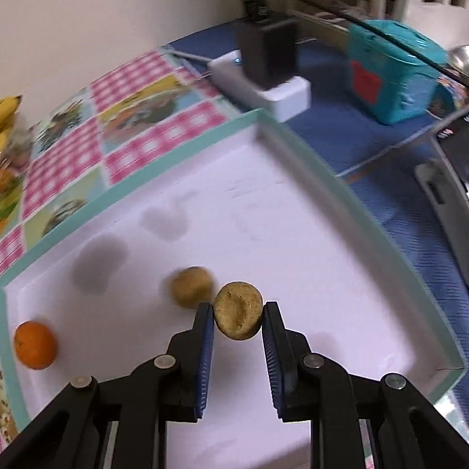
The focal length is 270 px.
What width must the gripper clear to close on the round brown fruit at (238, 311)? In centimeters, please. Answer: approx. 2.1 centimeters
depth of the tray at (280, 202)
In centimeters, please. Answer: approx. 18.7 centimeters
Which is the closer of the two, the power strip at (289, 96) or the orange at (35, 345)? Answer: the orange
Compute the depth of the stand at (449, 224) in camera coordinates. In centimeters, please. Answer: approx. 15.6 centimeters
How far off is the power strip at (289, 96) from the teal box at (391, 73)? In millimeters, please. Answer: approx. 93 millimeters
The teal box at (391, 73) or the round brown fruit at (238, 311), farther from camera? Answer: the teal box
